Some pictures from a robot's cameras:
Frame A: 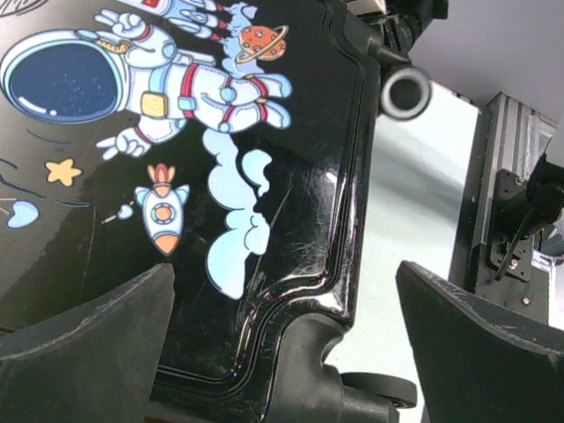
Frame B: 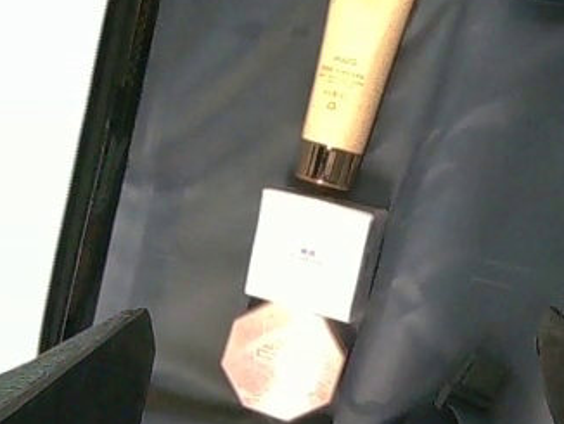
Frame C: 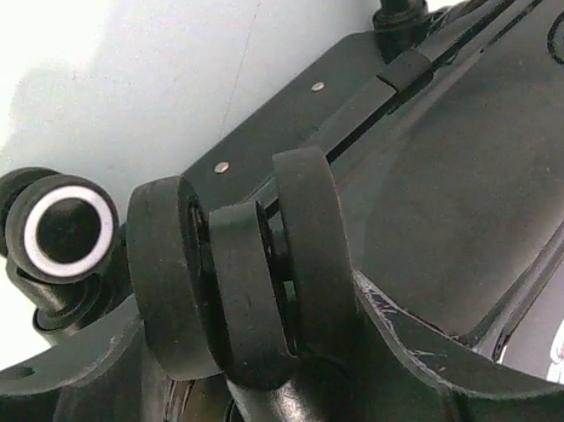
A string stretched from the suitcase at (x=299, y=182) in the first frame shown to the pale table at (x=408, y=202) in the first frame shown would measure 36.6 cm.
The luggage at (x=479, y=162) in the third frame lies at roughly 22.8 cm from the camera.
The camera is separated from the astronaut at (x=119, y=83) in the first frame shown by 26.6 cm.
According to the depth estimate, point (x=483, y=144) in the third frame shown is 23.6 cm from the camera.
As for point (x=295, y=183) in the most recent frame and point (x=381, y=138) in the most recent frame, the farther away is point (x=381, y=138) in the most recent frame.
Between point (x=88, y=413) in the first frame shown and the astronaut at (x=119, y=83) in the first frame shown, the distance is 23.4 cm.
